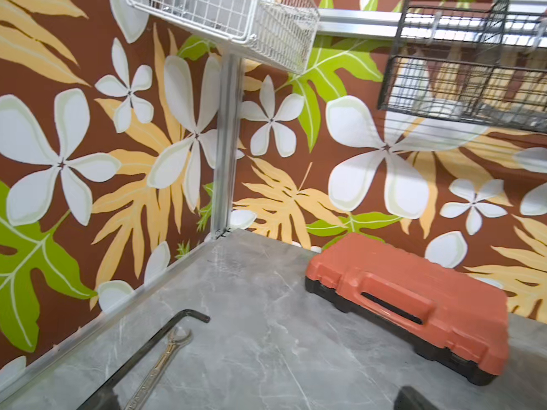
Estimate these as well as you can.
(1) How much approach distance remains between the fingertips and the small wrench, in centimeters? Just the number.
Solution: 11.8
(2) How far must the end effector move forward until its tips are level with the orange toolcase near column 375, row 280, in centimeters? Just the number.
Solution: 29.5
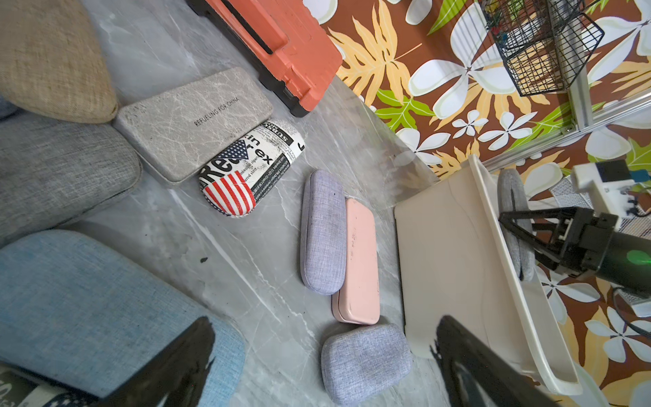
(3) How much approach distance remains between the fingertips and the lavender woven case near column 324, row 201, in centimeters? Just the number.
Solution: 20.7
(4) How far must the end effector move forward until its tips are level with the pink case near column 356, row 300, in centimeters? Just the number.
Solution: 14.1
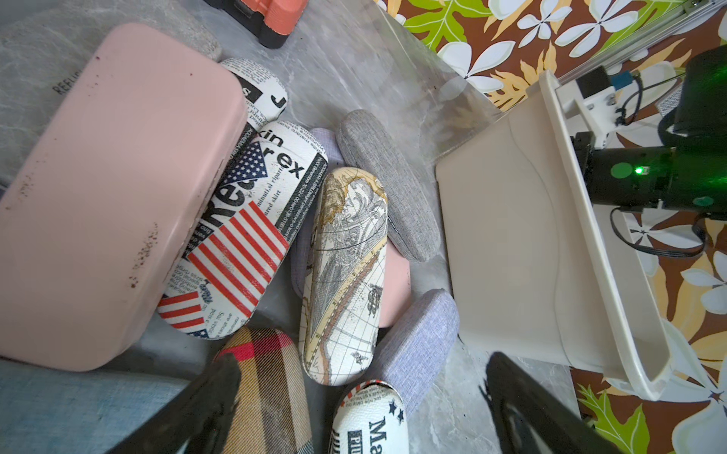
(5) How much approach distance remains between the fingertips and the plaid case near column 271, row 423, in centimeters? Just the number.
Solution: 2.7
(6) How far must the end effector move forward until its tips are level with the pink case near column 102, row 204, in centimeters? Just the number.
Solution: 5.2
